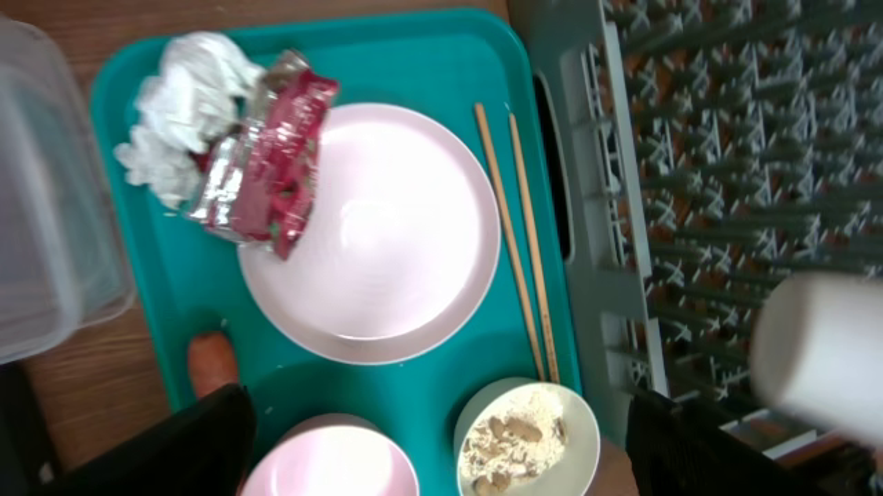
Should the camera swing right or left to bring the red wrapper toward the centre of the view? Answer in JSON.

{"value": "left"}

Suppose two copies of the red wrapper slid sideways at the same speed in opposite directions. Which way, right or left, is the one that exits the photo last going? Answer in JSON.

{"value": "right"}

